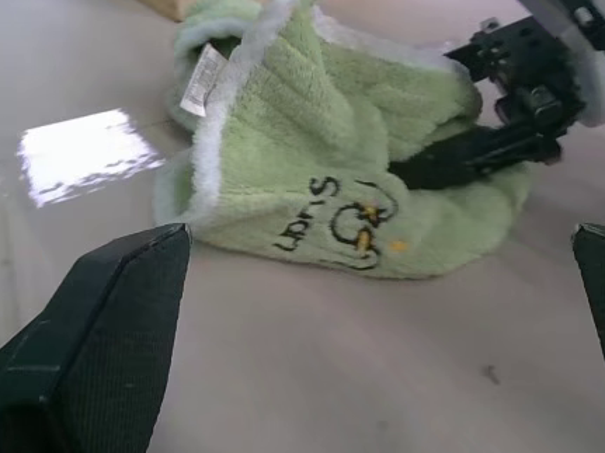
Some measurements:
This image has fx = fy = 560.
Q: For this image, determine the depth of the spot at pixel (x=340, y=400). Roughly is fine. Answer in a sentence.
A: The distance from the camera to the spot at pixel (x=340, y=400) is 19 cm.
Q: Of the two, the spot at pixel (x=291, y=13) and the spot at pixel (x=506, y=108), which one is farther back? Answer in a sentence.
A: Of the spot at pixel (x=291, y=13) and the spot at pixel (x=506, y=108), the camera is farther from the spot at pixel (x=506, y=108).
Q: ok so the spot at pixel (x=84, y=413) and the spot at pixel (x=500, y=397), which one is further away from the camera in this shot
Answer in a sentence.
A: Between the spot at pixel (x=84, y=413) and the spot at pixel (x=500, y=397), the object deeper in the scene is the spot at pixel (x=500, y=397).
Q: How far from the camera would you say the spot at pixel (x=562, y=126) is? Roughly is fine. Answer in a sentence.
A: Measured from the camera, the spot at pixel (x=562, y=126) is 25 cm away.
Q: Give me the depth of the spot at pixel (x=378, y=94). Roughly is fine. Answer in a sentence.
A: From the lens, the spot at pixel (x=378, y=94) is about 26 cm away.
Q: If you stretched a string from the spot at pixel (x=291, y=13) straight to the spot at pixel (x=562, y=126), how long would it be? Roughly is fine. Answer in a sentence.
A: Measured point to point, the spot at pixel (x=291, y=13) and the spot at pixel (x=562, y=126) are 14 cm apart.
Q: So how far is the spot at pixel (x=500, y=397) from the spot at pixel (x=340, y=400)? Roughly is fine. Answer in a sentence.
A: Measured in 3D, the distance from the spot at pixel (x=500, y=397) to the spot at pixel (x=340, y=400) is 6 cm.
